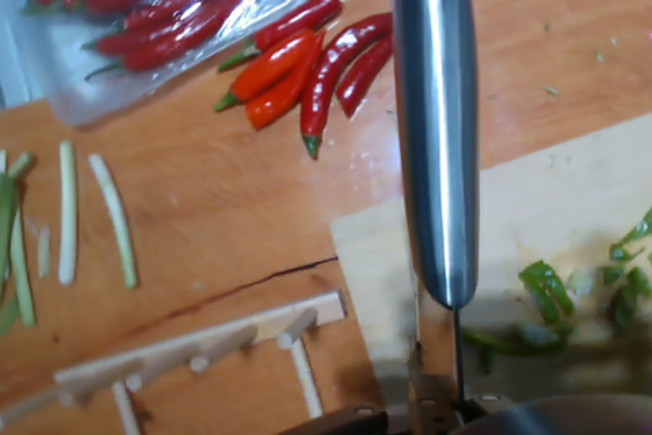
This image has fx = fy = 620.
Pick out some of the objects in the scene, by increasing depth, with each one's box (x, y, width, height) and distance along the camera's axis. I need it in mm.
1. red chili pepper: [300, 14, 93, 146], 406 mm
2. red chili pepper: [337, 35, 57, 82], 410 mm
3. red chili pepper: [214, 29, 101, 83], 411 mm
4. red chili pepper: [246, 34, 79, 96], 416 mm
5. green onion piece: [89, 154, 49, 135], 439 mm
6. green onion piece: [59, 142, 19, 143], 444 mm
7. green onion piece: [38, 226, 12, 52], 452 mm
8. green onion piece: [10, 203, 25, 124], 452 mm

